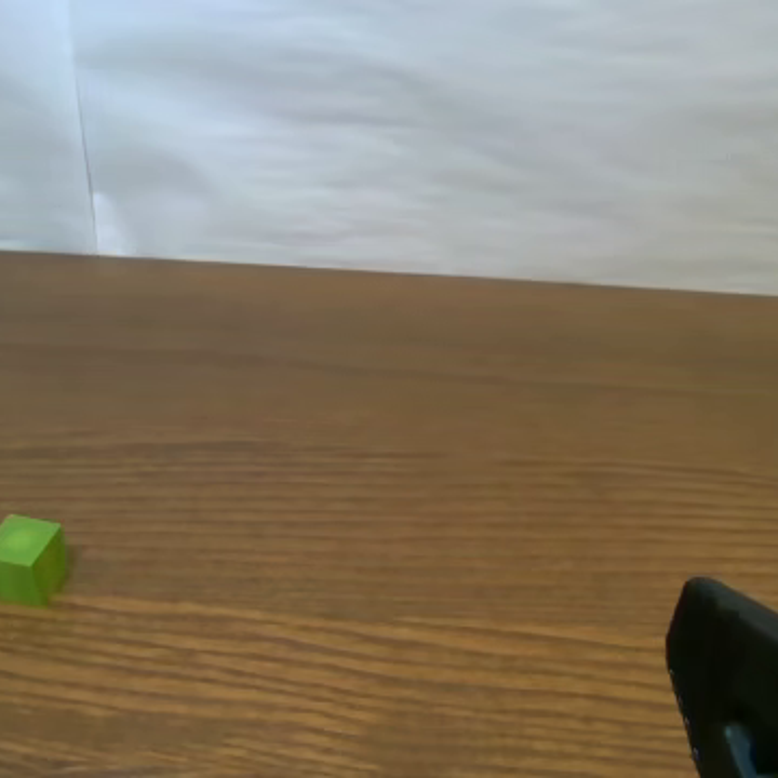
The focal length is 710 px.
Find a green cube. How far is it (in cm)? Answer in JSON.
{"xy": [18, 554], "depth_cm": 29.9}
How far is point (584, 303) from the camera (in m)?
0.60
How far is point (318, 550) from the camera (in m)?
0.34
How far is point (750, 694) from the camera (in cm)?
8.1
